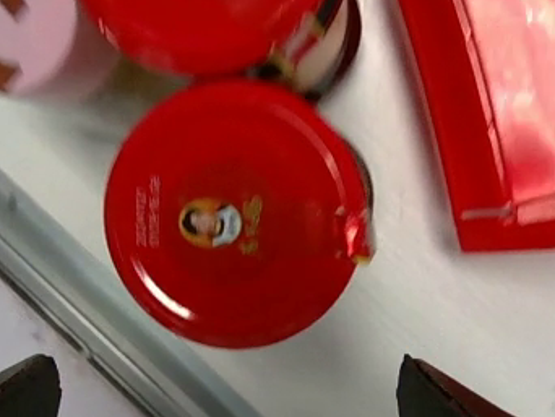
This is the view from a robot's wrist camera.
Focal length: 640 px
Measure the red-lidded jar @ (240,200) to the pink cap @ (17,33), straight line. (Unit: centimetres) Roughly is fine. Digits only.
9
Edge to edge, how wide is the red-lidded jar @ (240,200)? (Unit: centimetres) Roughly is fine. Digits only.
6
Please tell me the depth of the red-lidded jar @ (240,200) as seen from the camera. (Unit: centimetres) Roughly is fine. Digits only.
15
